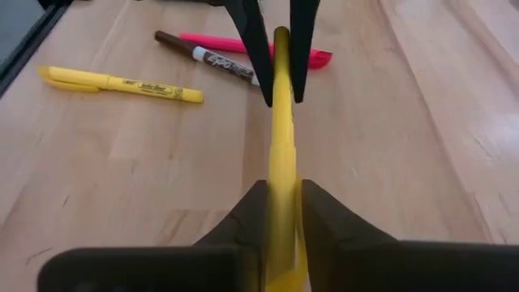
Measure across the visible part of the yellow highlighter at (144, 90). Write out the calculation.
True span ≈ 13.2 cm
Endpoints: (39, 75), (202, 99)
Apparent span = √((202 − 39)² + (99 − 75)²) = 165 px
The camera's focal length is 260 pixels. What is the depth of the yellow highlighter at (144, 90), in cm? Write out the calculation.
Distance = focal length × true span ÷ apparent span = 260 × 13.2 ÷ 165 = 20.8 cm
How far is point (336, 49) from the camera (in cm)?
23.4
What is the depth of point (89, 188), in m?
0.162
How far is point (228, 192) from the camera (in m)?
0.161
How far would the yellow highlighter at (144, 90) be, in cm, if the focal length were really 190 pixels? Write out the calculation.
Distance = focal length × true span ÷ apparent span = 190 × 13.2 ÷ 165 = 15.2 cm
